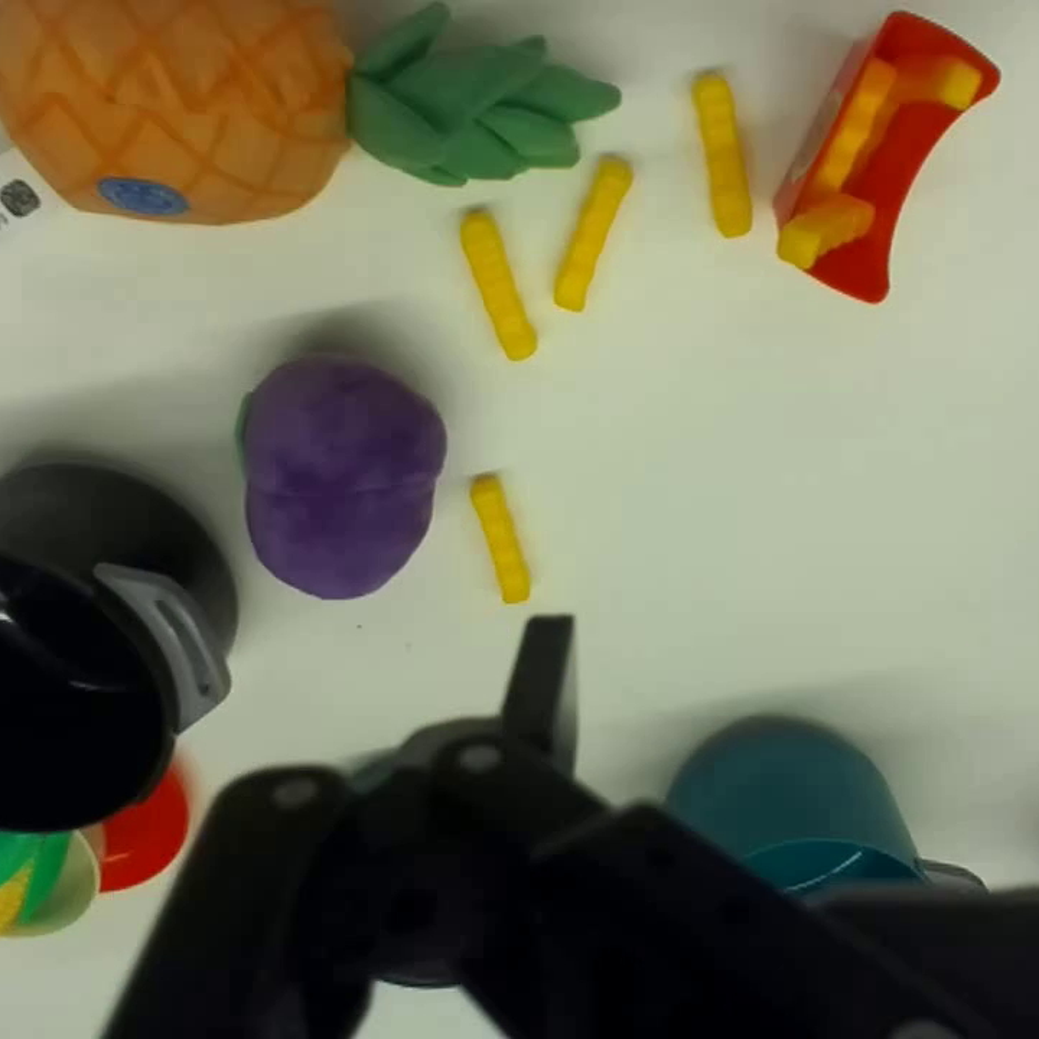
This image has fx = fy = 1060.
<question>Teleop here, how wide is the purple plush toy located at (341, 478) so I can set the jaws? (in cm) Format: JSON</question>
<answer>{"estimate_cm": 6.4}</answer>
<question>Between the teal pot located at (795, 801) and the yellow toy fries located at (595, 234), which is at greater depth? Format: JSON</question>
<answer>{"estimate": "teal pot"}</answer>
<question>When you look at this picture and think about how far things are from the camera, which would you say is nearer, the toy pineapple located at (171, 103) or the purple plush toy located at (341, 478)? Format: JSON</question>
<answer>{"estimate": "toy pineapple"}</answer>
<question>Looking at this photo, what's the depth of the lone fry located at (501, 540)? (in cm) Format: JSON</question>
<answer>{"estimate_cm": 42.1}</answer>
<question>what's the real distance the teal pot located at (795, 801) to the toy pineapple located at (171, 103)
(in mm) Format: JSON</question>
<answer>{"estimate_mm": 325}</answer>
